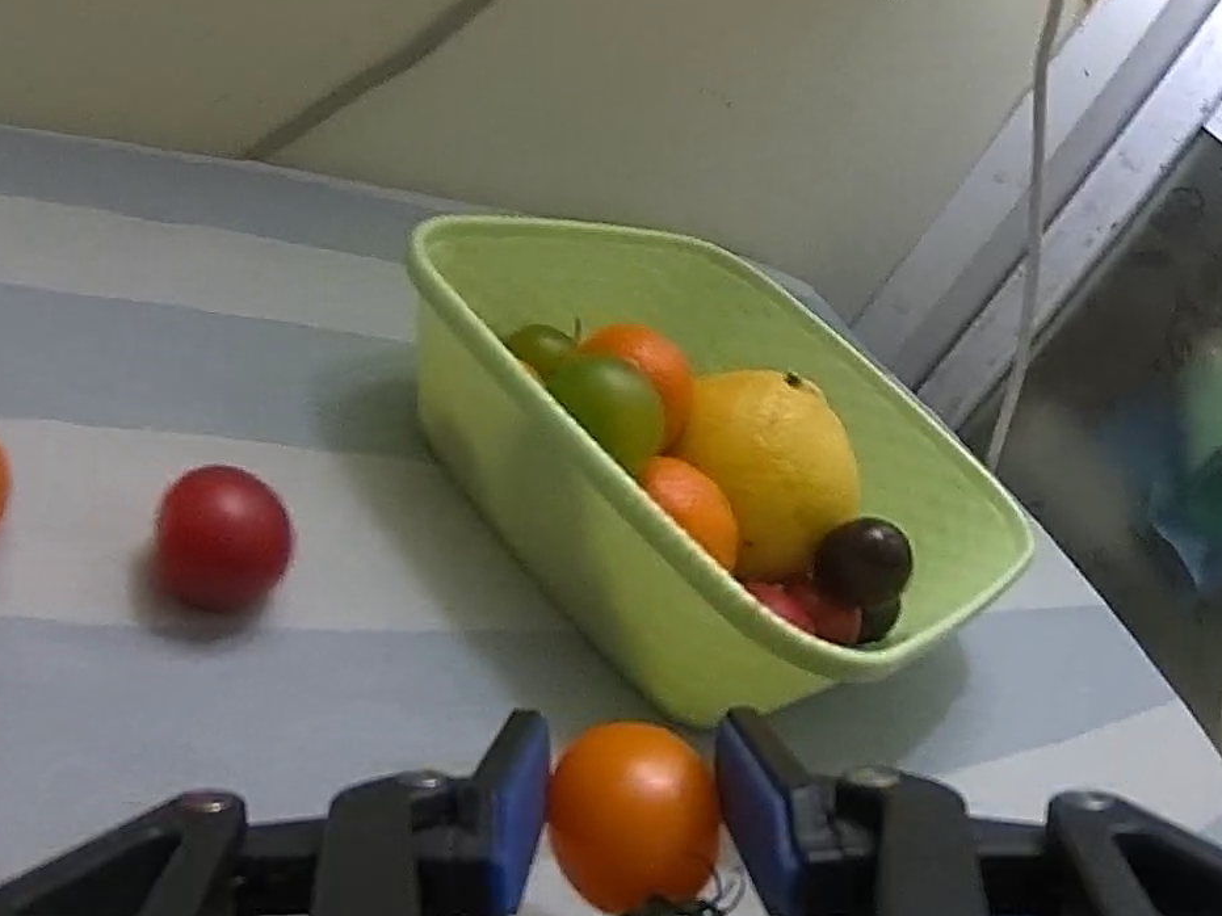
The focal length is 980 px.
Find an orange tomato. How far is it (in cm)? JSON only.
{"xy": [634, 833], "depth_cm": 13.8}
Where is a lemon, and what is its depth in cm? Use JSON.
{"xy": [776, 466], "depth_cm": 25.3}
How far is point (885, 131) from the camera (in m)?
0.529
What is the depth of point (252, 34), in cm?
32.8
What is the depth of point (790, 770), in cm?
12.3
